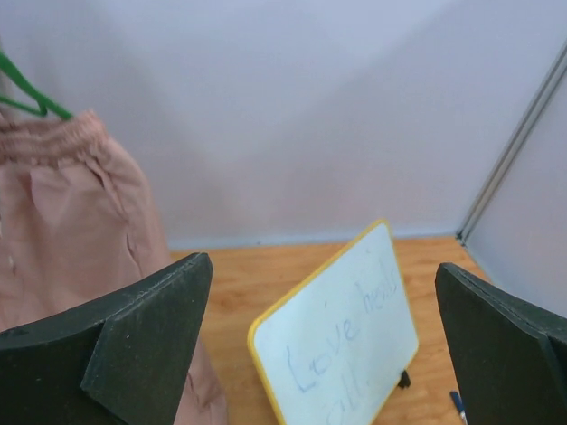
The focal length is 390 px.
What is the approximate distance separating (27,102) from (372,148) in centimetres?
61.8

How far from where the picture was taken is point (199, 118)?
2.357ft

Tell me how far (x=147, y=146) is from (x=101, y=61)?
15.9 cm

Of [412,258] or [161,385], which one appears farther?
[412,258]

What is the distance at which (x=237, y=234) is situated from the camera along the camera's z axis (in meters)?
0.914

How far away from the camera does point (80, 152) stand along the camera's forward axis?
16.60 inches

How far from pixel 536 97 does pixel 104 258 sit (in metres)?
0.963

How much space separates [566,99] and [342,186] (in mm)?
548

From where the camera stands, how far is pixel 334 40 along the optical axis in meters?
0.686

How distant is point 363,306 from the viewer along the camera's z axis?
608 mm

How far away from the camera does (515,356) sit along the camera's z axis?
3.13 inches

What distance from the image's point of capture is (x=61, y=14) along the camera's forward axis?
22.39 inches

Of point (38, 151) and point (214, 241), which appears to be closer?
point (38, 151)

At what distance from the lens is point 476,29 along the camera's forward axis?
73.8 centimetres

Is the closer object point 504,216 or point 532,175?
point 532,175

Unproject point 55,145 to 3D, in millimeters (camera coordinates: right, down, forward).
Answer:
(-232, -69, 425)

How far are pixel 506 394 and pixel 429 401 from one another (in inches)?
27.33

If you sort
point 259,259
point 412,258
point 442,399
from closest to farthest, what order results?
point 442,399, point 259,259, point 412,258

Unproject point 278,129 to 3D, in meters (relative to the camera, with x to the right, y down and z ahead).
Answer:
(-0.009, -0.162, 0.772)

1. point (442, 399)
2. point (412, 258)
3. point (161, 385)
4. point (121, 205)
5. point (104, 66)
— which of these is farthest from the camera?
point (412, 258)

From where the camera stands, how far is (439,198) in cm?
102.3

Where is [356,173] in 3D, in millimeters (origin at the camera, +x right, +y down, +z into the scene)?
(170, -91, 892)

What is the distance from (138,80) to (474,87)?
2.222 ft
